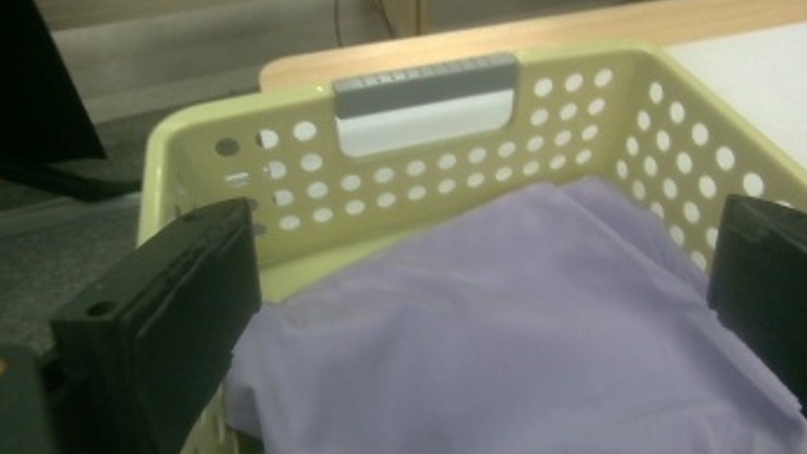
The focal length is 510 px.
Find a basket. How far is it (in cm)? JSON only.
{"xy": [609, 115], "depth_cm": 24.5}
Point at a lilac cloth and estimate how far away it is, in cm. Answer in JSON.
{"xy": [518, 345], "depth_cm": 18.7}
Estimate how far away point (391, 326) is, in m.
0.187
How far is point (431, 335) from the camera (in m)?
0.186
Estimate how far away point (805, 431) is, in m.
0.153
